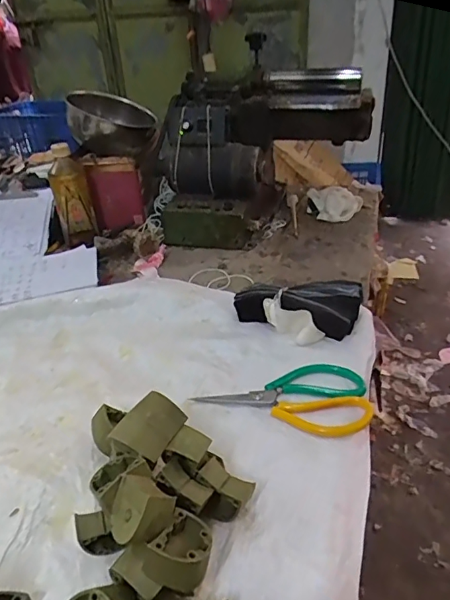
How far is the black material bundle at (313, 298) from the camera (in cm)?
62.9
